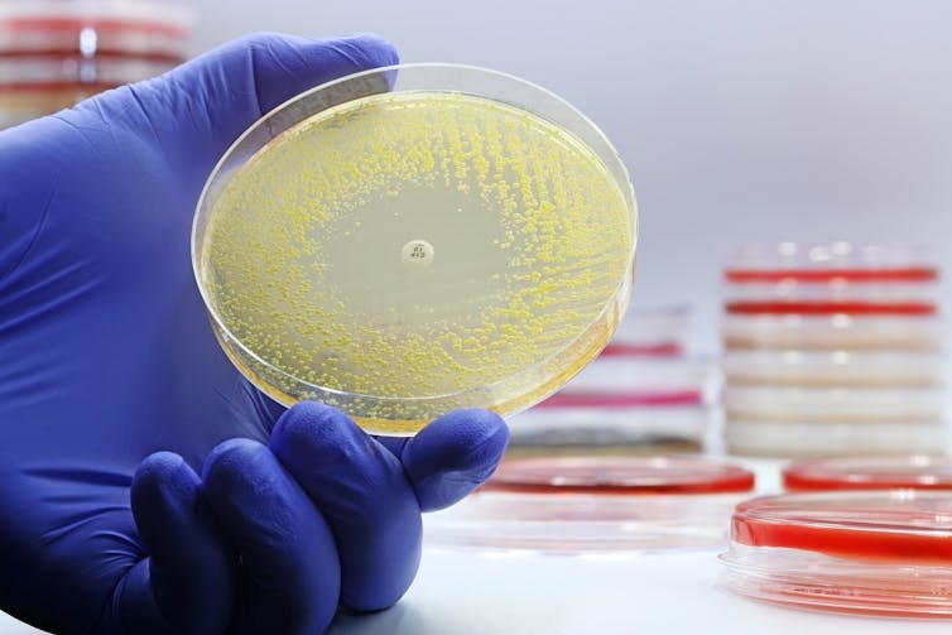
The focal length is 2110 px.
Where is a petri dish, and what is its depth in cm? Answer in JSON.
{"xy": [416, 246], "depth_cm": 47.0}
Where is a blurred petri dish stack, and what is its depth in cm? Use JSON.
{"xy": [833, 351], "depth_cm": 75.8}
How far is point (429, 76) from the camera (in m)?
0.475
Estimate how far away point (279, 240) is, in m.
0.467
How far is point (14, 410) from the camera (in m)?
0.465
